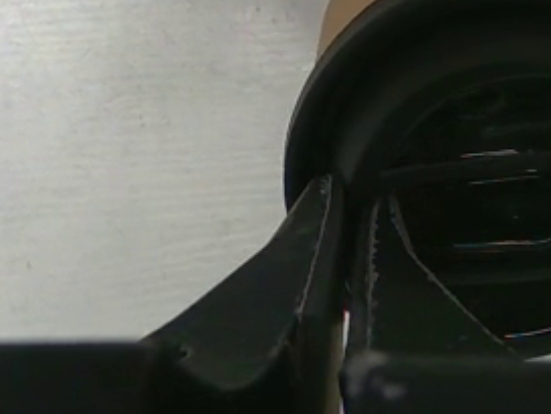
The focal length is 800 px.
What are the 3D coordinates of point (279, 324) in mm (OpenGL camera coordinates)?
(1, -12, -85)

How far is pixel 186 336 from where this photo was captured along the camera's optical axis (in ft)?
0.27

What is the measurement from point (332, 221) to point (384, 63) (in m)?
0.04

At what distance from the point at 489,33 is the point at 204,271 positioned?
0.563ft

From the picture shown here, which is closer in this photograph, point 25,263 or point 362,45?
point 362,45

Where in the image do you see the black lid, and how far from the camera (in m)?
(515, 154), 0.139 m

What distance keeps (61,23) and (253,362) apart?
18.6cm

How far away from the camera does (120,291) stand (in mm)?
288

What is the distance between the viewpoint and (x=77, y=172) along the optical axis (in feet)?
0.86

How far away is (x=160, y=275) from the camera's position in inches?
11.20

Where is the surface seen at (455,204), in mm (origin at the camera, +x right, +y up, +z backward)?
(34, 0, -148)

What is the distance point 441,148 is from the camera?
0.14m

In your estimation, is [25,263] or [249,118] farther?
[25,263]

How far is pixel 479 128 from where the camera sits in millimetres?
138

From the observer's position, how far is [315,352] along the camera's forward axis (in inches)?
3.28

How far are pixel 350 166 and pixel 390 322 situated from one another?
0.06 m

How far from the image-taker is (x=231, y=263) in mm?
283

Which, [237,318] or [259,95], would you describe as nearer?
[237,318]
